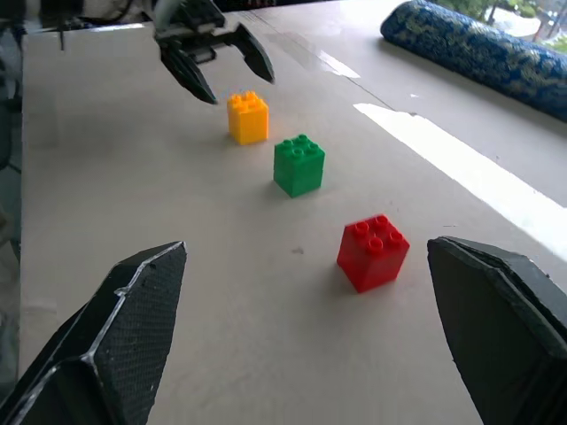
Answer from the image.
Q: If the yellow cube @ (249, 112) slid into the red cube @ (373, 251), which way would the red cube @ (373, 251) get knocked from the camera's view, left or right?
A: Right.
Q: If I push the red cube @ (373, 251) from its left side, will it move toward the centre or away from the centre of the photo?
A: Away from the centre.
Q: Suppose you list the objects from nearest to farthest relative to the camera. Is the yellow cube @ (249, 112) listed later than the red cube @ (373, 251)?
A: Yes.
